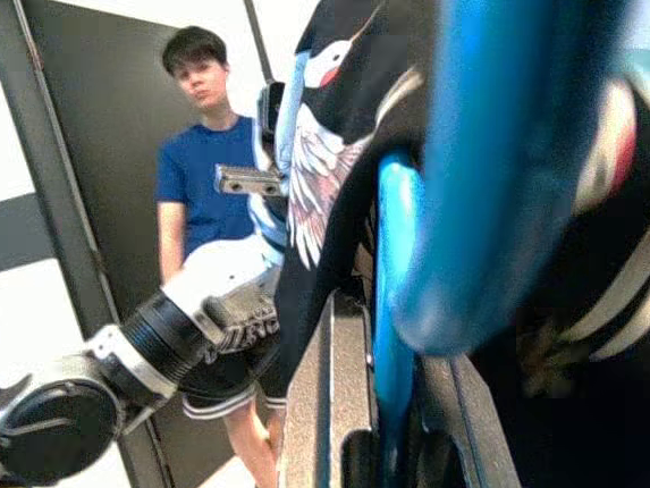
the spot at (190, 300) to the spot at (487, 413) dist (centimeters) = 28.7
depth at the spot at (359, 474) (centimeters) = 6.4
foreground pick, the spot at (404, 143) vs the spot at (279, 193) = spot at (404, 143)
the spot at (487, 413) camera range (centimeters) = 6.9
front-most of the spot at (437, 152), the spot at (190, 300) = spot at (437, 152)
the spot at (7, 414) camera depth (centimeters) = 28.8
